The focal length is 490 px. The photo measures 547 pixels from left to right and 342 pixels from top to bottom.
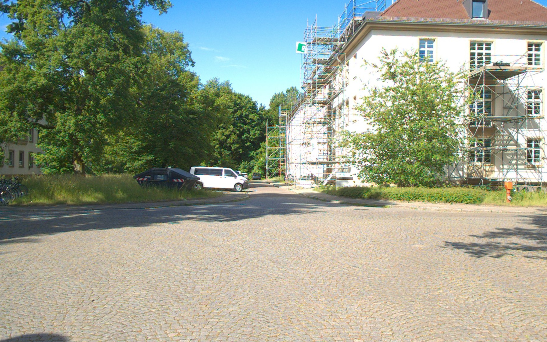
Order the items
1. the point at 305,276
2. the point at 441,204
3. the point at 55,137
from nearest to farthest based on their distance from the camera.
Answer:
the point at 305,276
the point at 441,204
the point at 55,137

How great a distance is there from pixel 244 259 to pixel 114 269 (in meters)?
2.21

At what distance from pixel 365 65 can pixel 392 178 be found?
24.4ft

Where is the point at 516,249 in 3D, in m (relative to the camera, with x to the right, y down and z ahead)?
(5.27, 1.63, 10.49)

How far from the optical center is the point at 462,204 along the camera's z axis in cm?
2466

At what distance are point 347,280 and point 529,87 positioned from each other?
3151cm

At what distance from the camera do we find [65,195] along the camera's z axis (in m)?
23.3

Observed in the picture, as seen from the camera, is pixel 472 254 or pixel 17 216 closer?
pixel 472 254

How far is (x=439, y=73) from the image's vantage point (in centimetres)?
3116

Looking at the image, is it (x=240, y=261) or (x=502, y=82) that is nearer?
(x=240, y=261)

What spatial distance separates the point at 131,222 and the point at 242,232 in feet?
13.6

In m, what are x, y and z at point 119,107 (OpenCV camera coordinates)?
(-14.48, -5.72, 45.92)

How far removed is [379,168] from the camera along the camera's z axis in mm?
29639

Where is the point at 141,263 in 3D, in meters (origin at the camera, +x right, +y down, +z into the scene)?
(-2.26, 1.50, 8.33)

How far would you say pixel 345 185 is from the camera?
118ft

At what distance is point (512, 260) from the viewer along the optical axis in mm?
9141

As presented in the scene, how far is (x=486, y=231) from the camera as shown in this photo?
1363 cm

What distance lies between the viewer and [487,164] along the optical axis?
36.4 meters

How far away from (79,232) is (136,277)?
608cm

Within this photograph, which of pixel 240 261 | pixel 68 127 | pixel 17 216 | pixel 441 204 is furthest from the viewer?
pixel 68 127

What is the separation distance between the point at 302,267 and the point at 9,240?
7.23 m

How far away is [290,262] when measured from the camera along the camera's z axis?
28.0ft

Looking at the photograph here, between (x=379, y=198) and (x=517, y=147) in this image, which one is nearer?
(x=379, y=198)
